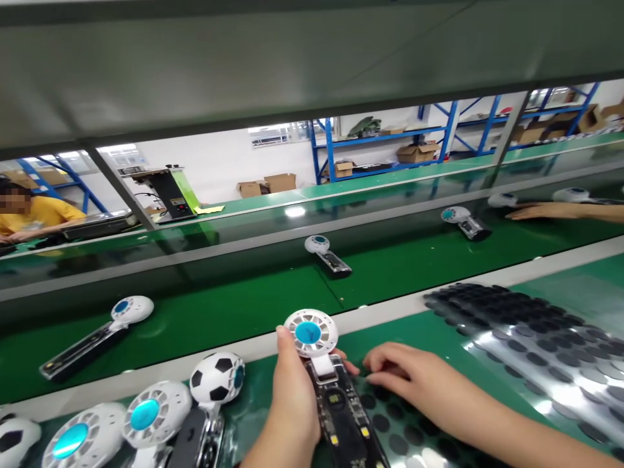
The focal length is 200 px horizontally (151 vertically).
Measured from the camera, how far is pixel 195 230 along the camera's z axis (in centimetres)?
104.0

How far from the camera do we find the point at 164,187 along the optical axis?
90.0 centimetres

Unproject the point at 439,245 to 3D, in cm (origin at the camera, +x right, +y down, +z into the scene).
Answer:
(32.2, 3.7, 56.9)

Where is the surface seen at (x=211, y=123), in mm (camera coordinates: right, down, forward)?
(-444, -646, 855)

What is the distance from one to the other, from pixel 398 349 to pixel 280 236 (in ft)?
1.629

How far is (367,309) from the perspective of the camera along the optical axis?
1.227ft

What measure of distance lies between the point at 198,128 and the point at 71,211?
1.094 metres

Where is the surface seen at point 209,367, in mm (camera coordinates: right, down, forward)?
(-120, 207, 225)

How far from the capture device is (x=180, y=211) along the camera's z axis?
0.966 meters

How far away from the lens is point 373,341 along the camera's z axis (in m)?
0.316

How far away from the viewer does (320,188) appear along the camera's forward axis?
3079mm

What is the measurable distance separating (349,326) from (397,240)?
0.364 m

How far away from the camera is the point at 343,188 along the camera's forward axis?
2.891 metres

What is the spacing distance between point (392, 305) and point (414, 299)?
1.62 inches

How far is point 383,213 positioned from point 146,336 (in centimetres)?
77.6

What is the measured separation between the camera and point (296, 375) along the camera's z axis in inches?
7.68

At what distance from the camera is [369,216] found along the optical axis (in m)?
0.748
